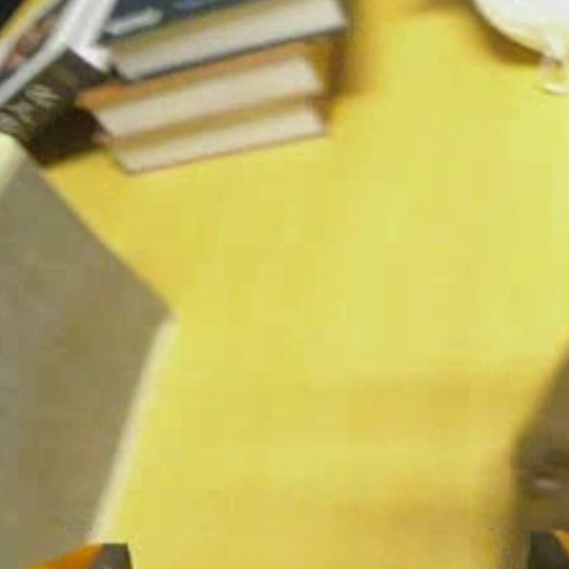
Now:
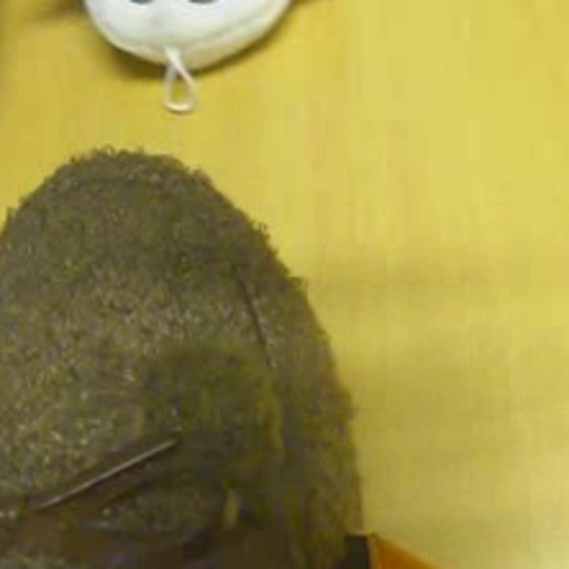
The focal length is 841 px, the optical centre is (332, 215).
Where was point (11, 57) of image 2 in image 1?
[390, 38]
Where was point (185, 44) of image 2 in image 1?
[567, 32]
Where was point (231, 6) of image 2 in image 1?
out of view
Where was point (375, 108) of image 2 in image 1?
out of view
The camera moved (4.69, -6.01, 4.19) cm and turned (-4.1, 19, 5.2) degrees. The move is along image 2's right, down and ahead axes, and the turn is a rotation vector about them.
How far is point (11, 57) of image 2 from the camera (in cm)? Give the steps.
Same point in image 1: (390, 38)
Lens distortion: too large to triangulate
Depth by eye ≈ 52.5 cm
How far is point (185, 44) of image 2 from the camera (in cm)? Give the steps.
Same point in image 1: (567, 32)
Lens distortion: too large to triangulate
Depth by eye ≈ 44.4 cm
